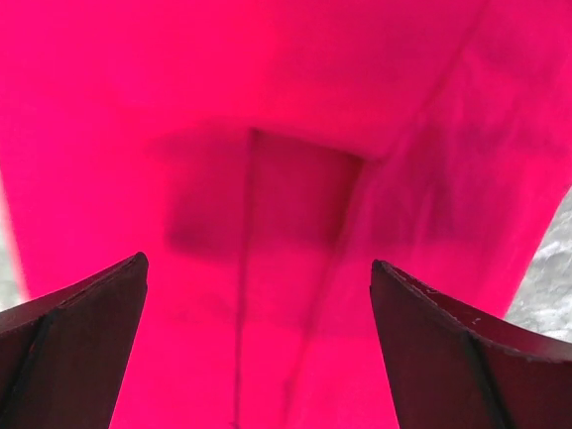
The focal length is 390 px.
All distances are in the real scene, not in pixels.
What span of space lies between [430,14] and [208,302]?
0.15 m

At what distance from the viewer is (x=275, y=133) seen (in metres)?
0.15

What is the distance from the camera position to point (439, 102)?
0.490ft

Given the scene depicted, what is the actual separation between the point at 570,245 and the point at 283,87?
160mm

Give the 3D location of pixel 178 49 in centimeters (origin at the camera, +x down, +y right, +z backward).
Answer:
(-5.7, -3.7, -13.2)

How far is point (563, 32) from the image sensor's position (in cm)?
14.1

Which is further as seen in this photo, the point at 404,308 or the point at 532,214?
the point at 532,214

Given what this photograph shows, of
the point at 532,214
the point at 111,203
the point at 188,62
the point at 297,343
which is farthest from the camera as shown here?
the point at 297,343

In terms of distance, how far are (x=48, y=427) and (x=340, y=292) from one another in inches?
5.18

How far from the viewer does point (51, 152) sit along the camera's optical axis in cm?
14.4

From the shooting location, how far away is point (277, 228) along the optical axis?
0.17m

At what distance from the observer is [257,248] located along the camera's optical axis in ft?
0.57

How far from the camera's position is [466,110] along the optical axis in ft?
0.50

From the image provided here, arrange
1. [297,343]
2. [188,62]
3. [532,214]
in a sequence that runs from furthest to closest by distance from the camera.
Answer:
[297,343] → [532,214] → [188,62]

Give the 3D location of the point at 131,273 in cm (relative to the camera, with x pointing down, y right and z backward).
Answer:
(2.0, -5.3, -13.1)

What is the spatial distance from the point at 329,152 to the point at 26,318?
116mm

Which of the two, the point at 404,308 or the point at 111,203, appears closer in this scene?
the point at 404,308

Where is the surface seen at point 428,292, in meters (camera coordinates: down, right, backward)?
(0.022, 0.039, -0.107)

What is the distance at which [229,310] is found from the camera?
18.8 centimetres

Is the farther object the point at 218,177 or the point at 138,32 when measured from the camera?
the point at 218,177

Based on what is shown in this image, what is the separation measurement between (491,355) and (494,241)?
131mm

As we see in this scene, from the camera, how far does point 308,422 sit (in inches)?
8.99

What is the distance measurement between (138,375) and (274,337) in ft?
0.25
